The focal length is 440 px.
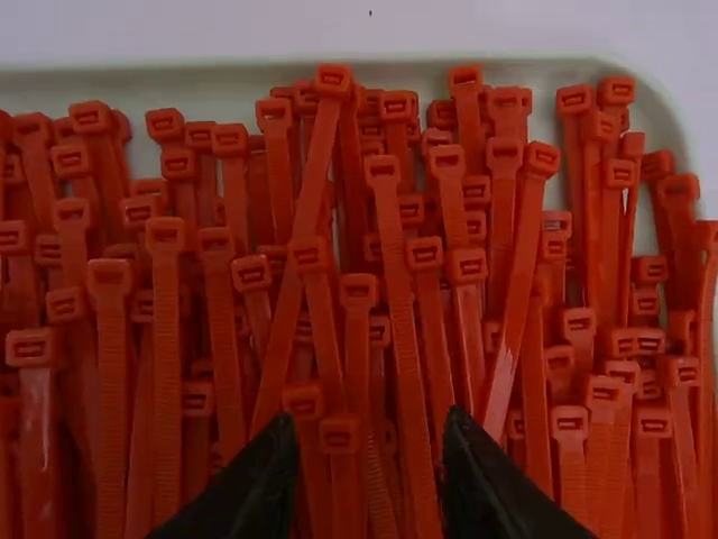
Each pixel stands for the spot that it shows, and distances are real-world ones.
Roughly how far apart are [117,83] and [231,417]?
0.314ft

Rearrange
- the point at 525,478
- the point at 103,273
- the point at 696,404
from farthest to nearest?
1. the point at 696,404
2. the point at 103,273
3. the point at 525,478

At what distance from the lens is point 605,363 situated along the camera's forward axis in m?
0.114

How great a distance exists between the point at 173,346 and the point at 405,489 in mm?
65

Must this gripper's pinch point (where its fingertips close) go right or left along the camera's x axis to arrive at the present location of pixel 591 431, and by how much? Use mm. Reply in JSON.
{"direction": "right", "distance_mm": 55}

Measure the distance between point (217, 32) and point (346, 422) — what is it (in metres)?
0.119

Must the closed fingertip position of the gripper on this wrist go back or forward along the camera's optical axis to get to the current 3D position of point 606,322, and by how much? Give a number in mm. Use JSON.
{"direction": "forward", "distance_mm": 28}

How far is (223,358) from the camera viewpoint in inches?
4.12

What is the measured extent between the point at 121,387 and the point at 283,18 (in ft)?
0.378

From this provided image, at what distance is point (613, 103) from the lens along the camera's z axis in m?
0.129

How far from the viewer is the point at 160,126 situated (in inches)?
4.73

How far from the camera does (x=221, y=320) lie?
0.105 m

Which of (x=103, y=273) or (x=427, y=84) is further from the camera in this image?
(x=427, y=84)

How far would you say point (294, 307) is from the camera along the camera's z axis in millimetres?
106

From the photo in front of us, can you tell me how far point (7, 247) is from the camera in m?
0.107

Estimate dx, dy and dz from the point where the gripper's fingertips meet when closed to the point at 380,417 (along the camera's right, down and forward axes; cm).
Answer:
(0.3, 0.1, 1.4)

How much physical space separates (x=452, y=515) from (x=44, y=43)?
0.162 m

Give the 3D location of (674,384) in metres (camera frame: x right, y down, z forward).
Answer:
(0.081, 0.029, 0.114)

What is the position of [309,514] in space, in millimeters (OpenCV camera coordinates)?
(-14, 58, 104)

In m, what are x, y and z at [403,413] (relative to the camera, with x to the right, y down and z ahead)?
(0.008, 0.034, 0.106)

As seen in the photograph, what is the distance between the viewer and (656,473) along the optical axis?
116 millimetres

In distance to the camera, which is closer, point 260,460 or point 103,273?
point 260,460

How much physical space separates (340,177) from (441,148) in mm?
28

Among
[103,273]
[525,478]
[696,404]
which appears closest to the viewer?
[525,478]

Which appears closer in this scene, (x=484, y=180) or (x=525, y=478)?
(x=525, y=478)

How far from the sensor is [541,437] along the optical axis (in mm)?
109

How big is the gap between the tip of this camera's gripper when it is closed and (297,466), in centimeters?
1.9
